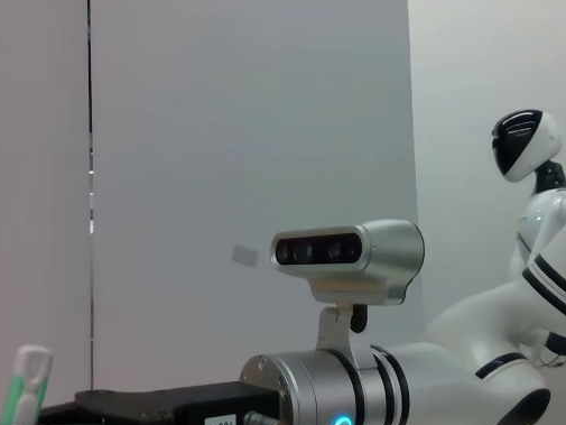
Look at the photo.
### The point at 434,190 nearer to the lens than the point at 392,37?
No.

### the point at 535,72 further from lens than the point at 20,9
Yes.

### How far away does the point at 239,182 sit from the point where this was shot, in metres?
Roughly 0.80 m.

### What's the depth of the point at 441,181 in this frame, in metres?
It's 2.47 m away.

### I'd like the distance from the camera to the point at 515,104. Measure in metres.
2.41 m, roughly.

### Please determine how far apart the point at 441,181 and the point at 20,9 are. Measure in metres.
1.93 m

